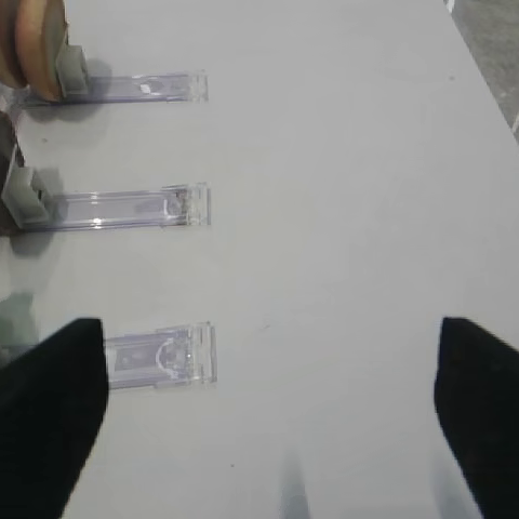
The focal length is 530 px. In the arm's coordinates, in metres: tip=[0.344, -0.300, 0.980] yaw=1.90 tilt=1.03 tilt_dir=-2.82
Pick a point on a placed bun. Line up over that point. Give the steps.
Placed bun: pixel (40, 26)
Going straight down, the gripper lands: below the image
Offset right in the image ≈ -0.175 m
Offset up in the image ≈ 0.326 m
Image right, in the arm's axes = (cos(yaw), sin(yaw)) = (cos(1.90), sin(1.90)) = (-0.323, 0.946)
Image up, in the arm's axes = (-sin(yaw), cos(yaw)) = (-0.946, -0.323)
Move = offset right · image right + offset up · image up = -0.175 · (-0.323, 0.946) + 0.326 · (-0.946, -0.323) = (-0.252, -0.271) m
New position = tip + move = (0.344, -0.300) + (-0.252, -0.271) = (0.092, -0.571) m
Length of the move = √((-0.252)² + (-0.271)²) = 0.370 m
Lined up already (within 0.02 m)? 0.370 ≥ 0.02, so no
